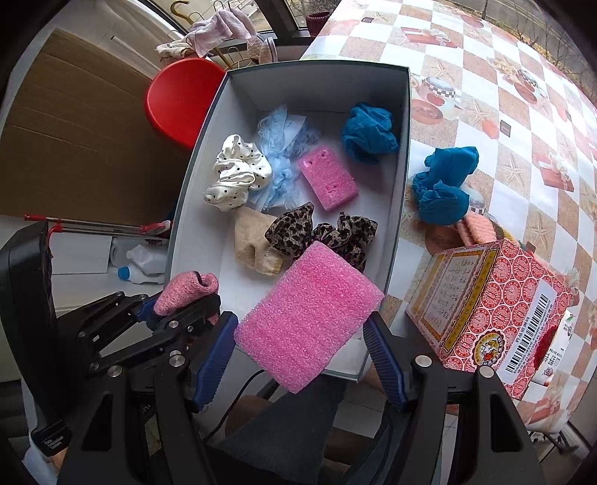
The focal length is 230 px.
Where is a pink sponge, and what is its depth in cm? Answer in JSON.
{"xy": [322, 300], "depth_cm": 10.9}
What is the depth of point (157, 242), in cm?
93.7
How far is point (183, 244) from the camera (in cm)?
22.2
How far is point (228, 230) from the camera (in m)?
0.297
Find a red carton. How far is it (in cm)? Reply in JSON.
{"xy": [484, 303], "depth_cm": 8.9}
